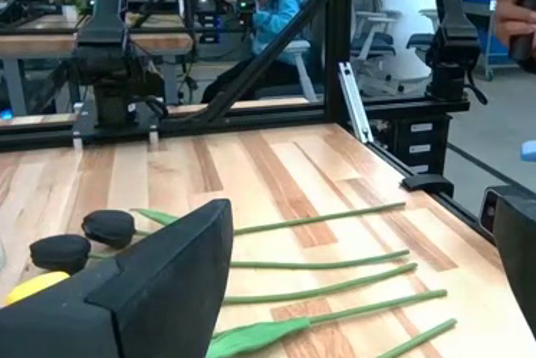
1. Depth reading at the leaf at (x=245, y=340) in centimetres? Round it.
34cm
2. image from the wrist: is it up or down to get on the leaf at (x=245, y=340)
down
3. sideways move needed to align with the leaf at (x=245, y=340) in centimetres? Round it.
left by 7cm
